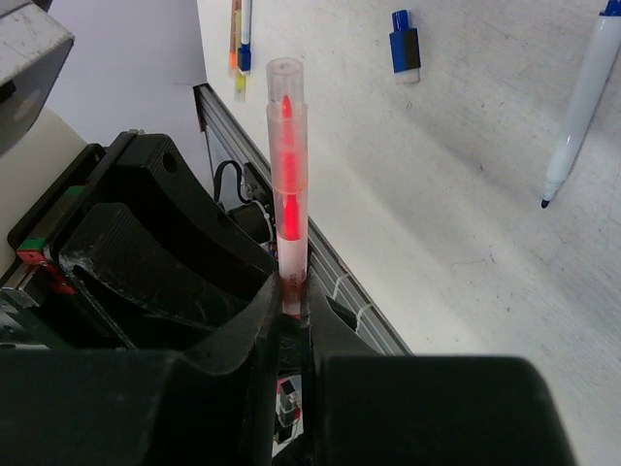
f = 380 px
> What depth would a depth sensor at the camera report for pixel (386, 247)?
33.5 centimeters
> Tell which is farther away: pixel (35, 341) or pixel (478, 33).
pixel (478, 33)
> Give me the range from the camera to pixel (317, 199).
42.5 centimeters
